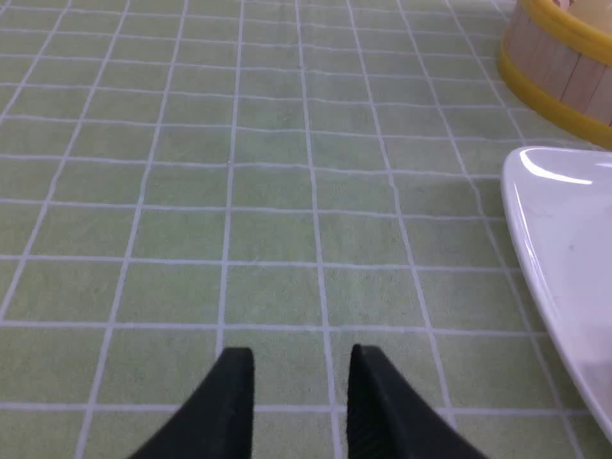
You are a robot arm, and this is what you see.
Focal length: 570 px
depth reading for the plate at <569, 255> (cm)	31.3
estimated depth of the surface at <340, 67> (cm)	44.8
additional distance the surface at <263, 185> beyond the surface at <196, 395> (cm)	24.1
